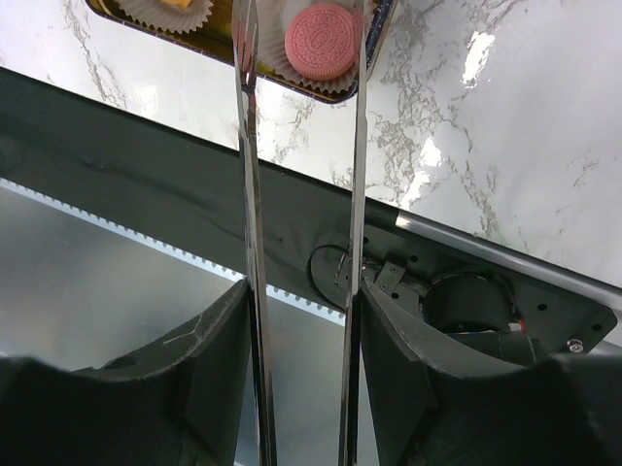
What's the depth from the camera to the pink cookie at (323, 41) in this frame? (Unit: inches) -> Looking through the camera, the pink cookie at (323, 41) is about 8.5 inches away.
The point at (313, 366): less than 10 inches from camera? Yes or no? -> no
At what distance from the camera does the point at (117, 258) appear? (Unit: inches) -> The z-distance from the camera to the point at (117, 258) is 16.0 inches.
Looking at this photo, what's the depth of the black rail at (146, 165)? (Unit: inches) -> The distance between the camera and the black rail at (146, 165) comes out to 13.1 inches.
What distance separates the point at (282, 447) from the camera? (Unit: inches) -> Looking through the camera, the point at (282, 447) is about 19.0 inches away.
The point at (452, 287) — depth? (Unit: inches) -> In this image, the depth of the point at (452, 287) is roughly 10.4 inches.
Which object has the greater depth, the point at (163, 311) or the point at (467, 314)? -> Out of the point at (163, 311) and the point at (467, 314), the one further from the camera is the point at (163, 311).
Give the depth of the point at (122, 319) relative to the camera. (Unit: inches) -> The photo places the point at (122, 319) at a depth of 18.1 inches.
